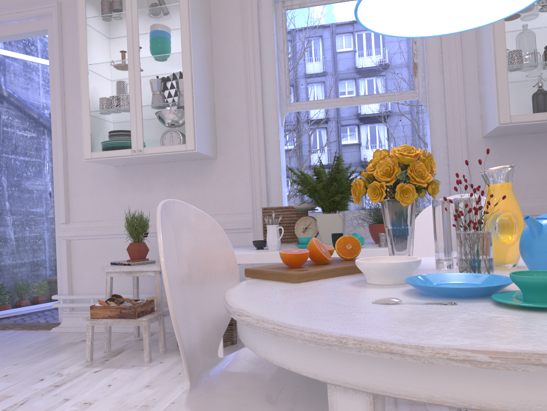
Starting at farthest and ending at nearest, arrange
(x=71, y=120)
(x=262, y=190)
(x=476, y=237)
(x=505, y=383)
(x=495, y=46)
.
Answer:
(x=71, y=120), (x=262, y=190), (x=495, y=46), (x=476, y=237), (x=505, y=383)

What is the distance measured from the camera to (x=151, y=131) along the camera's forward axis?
3111 millimetres

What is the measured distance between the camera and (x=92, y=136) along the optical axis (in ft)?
10.5

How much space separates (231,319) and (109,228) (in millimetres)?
1264

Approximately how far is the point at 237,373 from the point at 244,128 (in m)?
2.46

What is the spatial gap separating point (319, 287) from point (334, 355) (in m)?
0.39

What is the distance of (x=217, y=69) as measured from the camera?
11.3 ft

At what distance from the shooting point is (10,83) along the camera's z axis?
4.37 metres

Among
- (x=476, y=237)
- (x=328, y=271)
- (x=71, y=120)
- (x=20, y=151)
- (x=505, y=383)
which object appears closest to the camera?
(x=505, y=383)

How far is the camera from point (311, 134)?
5.02 meters

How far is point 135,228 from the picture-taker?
3.00 meters

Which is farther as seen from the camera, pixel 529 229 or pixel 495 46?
pixel 495 46

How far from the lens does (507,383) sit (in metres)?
0.54

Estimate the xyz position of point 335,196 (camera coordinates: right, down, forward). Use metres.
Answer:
(0.35, -0.05, 2.63)

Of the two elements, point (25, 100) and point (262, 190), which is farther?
point (25, 100)

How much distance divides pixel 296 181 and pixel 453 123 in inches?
45.6

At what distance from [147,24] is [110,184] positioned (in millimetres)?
1212

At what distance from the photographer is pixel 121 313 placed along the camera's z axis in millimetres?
2700

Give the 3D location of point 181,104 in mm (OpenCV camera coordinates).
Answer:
(-593, -652, 3067)

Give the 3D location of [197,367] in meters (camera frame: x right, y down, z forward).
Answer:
(-0.17, 0.37, 1.07)

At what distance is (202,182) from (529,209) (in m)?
2.18

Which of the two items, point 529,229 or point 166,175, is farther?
point 166,175

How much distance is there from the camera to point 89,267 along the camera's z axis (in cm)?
364
